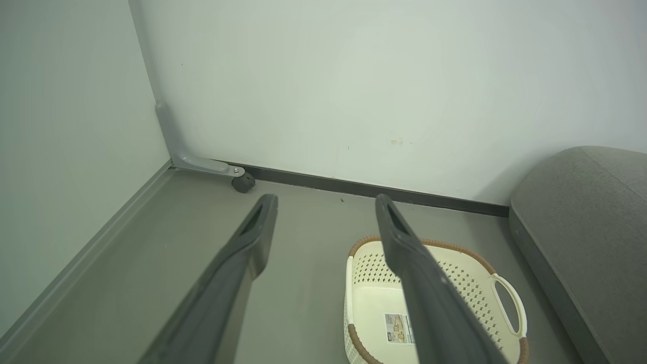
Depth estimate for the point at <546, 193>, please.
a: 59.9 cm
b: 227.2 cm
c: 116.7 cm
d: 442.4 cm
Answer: a
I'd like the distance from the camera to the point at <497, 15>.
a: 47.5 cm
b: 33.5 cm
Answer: a
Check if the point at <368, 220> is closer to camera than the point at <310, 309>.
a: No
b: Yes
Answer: a
